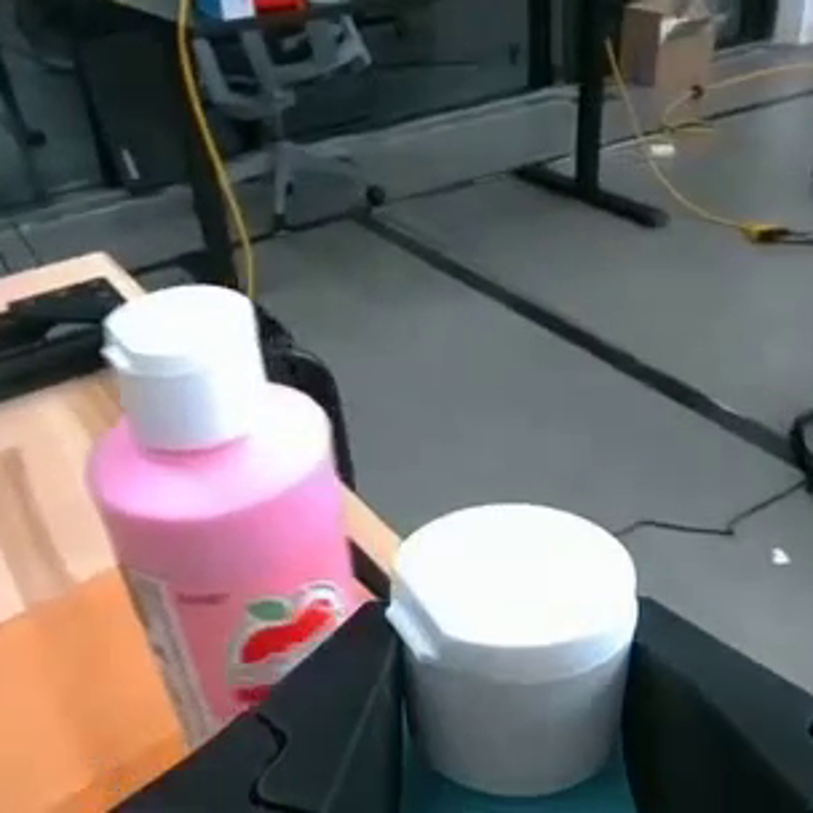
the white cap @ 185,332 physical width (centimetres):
2.6
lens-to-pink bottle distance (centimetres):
16.4
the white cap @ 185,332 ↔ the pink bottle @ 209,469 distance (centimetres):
2.6
